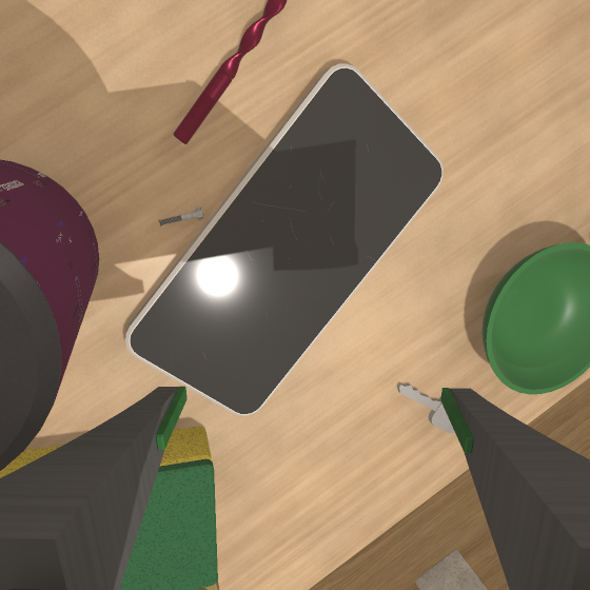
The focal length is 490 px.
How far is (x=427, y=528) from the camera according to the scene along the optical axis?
1633 mm

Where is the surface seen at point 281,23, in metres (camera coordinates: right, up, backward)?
(-0.005, 0.112, -0.201)

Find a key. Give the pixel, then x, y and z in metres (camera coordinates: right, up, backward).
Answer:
(432,404), at (0.079, -0.063, -0.280)

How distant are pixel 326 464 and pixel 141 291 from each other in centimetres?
14.2

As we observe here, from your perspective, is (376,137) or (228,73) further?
(376,137)

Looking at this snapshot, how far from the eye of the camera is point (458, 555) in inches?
66.01

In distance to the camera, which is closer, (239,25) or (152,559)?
(239,25)

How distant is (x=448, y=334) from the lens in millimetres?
273

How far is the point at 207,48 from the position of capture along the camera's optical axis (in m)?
0.196

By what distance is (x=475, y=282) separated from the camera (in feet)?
0.878

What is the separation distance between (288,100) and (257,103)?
0.014 m

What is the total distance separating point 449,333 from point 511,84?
5.16 inches

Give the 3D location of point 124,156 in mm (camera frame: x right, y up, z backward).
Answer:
(-70, 57, -199)

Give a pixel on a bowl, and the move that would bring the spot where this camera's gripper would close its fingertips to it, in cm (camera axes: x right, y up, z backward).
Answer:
[541, 320], offset (13.8, 1.7, -12.3)

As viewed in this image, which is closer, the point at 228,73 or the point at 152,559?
the point at 228,73

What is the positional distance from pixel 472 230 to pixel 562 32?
0.103 meters

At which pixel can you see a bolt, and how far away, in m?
[183,217], 0.209 m

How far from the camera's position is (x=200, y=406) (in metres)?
0.242

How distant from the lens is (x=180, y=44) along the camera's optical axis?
0.193m

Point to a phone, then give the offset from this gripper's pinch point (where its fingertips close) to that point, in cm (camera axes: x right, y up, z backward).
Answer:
(288, 244), offset (-0.9, 5.5, -6.1)

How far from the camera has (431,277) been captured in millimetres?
258
